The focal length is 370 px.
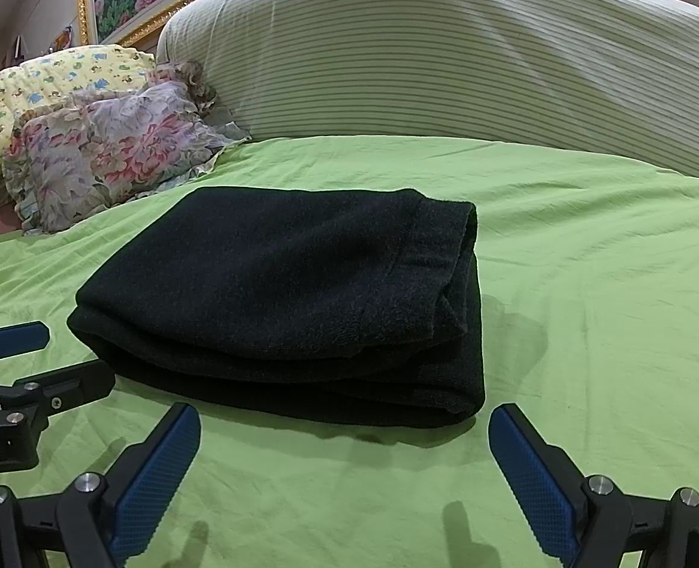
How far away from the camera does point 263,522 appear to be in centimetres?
13.2

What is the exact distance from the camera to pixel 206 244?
22.2 cm

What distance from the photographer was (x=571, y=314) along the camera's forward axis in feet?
0.669

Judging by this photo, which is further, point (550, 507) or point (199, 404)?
point (199, 404)

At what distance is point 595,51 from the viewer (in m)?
0.324

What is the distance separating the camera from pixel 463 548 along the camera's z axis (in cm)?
11.3

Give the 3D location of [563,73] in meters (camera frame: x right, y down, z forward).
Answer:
(0.266, -0.267, 0.353)

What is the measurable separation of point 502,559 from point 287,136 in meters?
0.606

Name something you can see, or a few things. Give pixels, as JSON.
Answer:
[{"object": "yellow patterned pillow", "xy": [42, 99]}]

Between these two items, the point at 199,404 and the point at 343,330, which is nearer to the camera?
the point at 343,330

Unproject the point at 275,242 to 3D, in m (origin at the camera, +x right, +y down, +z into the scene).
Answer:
(-0.041, -0.023, 0.204)

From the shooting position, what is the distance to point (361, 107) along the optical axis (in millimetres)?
491

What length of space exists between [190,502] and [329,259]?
13.7cm

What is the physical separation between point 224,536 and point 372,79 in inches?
20.57

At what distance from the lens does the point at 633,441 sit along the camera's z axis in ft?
0.409

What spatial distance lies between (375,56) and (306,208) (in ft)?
1.144

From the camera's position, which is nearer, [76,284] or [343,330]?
[343,330]

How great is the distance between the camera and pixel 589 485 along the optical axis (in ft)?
0.213
